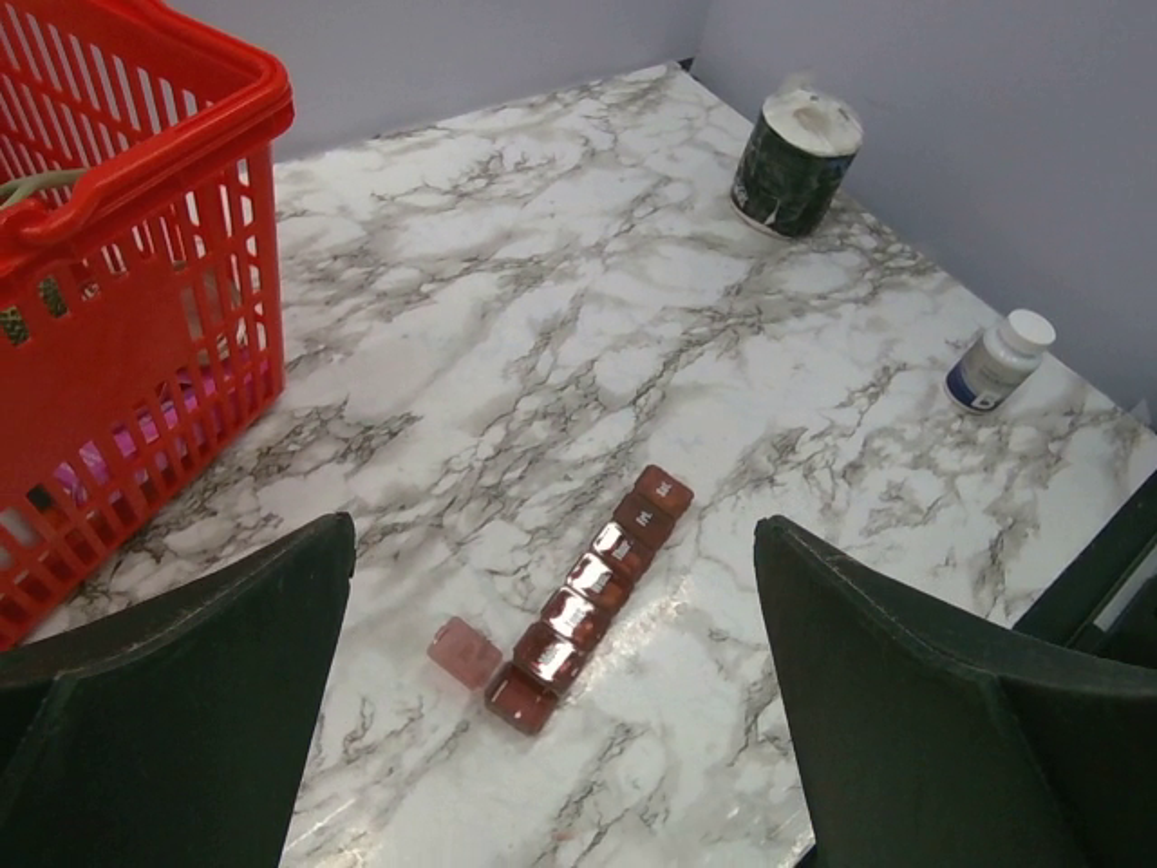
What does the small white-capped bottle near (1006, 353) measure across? 5 centimeters
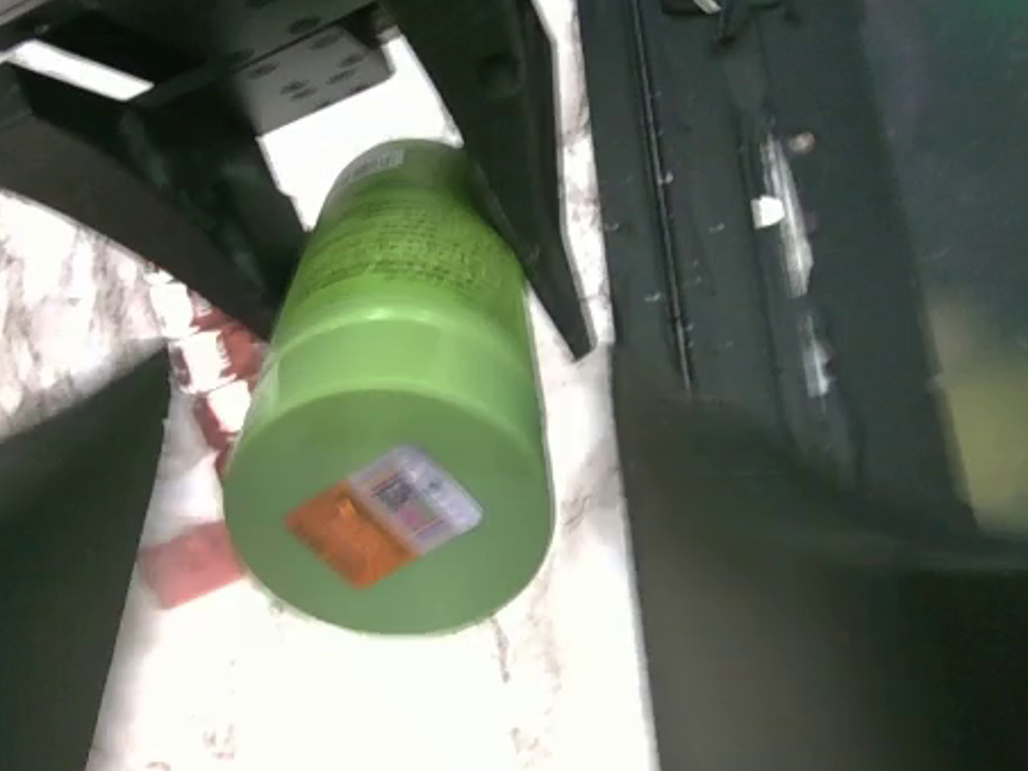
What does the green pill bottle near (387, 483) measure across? 5 centimeters
